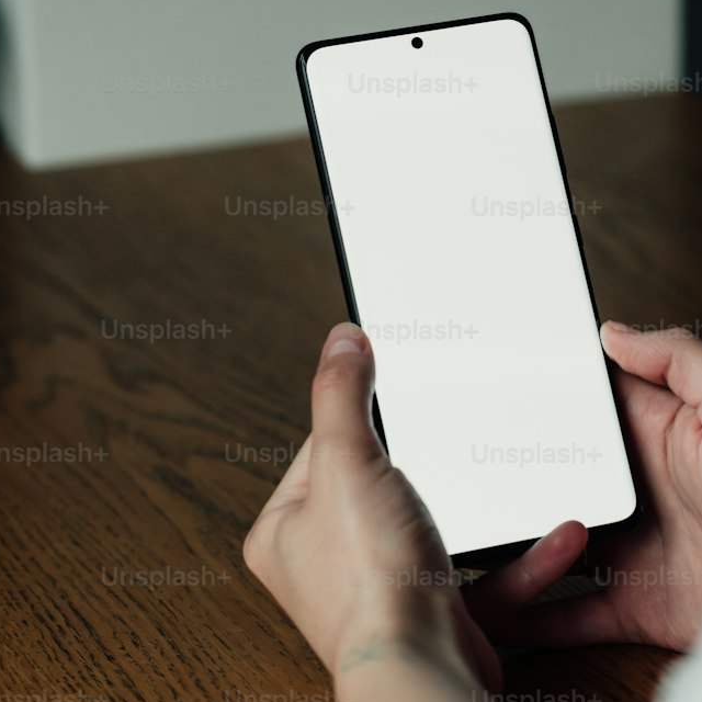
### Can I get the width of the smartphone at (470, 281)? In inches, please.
2.8

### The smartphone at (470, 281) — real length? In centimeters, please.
15.5

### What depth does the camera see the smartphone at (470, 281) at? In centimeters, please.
75.1

